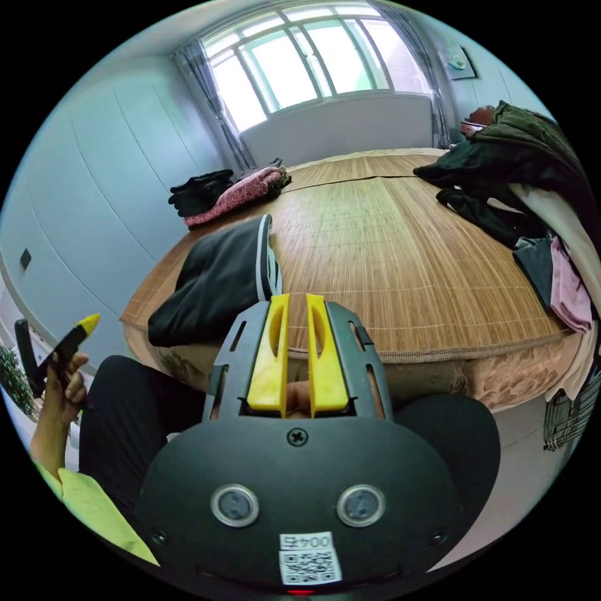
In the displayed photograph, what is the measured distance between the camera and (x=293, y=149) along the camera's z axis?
180.1cm

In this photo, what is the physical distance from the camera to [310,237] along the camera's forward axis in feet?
1.59

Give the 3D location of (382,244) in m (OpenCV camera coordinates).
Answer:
(0.190, -0.145, 0.375)

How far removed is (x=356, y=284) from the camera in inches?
12.84

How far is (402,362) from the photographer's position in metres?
0.21

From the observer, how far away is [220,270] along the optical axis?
0.39 meters

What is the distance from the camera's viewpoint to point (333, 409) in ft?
0.20

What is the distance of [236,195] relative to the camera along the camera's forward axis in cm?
82.2

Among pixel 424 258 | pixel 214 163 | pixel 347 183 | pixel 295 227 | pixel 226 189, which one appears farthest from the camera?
pixel 214 163

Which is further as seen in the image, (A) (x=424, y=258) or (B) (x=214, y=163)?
(B) (x=214, y=163)

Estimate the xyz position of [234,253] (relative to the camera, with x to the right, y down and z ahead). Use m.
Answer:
(-0.168, -0.131, 0.408)

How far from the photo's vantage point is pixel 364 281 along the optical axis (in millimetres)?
324

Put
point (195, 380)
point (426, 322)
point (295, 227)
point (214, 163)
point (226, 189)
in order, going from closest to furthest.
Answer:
point (426, 322) → point (195, 380) → point (295, 227) → point (226, 189) → point (214, 163)

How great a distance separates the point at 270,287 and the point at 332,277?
132mm

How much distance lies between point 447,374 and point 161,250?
213.1cm

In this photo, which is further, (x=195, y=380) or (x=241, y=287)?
(x=195, y=380)

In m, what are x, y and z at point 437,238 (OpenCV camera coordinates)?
(0.332, -0.163, 0.332)

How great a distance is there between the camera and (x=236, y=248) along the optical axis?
41.9 centimetres

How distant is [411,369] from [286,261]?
0.37m

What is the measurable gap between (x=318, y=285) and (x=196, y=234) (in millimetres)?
988

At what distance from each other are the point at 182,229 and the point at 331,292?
2.04 meters

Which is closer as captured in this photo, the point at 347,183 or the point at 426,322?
the point at 426,322

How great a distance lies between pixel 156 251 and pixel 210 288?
64.64 inches
